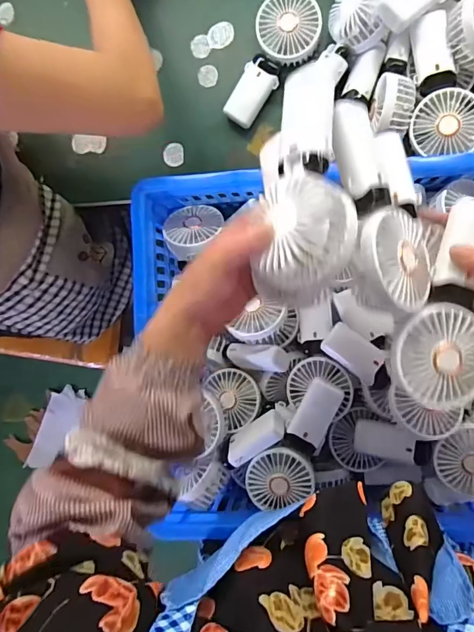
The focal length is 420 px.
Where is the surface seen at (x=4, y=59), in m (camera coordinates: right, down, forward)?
(-0.214, -0.238, 0.396)

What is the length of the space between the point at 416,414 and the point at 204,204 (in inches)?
15.81

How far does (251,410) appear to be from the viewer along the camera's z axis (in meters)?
0.602

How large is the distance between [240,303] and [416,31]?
1.389 ft

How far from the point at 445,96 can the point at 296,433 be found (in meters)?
0.459

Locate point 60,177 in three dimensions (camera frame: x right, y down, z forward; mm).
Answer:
(-269, -213, 657)

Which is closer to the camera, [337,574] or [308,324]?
[337,574]

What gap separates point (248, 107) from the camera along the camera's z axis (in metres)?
0.577

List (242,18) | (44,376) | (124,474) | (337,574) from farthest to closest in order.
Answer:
(44,376) → (242,18) → (124,474) → (337,574)

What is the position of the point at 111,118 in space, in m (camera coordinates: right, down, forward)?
(-0.142, -0.227, 0.484)

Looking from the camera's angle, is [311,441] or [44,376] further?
[44,376]

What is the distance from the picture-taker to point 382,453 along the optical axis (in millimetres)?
537

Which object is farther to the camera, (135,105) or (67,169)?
(67,169)

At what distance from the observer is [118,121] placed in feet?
1.610

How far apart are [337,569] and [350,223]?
8.99 inches

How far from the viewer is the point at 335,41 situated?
53.7 cm

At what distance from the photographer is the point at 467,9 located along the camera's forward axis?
44.6 cm

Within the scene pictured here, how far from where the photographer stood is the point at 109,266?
2.426ft

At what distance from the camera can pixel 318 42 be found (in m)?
0.556

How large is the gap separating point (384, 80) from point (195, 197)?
0.291m

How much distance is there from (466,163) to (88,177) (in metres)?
0.531

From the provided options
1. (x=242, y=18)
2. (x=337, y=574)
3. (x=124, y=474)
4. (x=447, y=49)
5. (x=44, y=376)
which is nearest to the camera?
(x=337, y=574)

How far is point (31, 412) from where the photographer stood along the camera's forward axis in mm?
1397
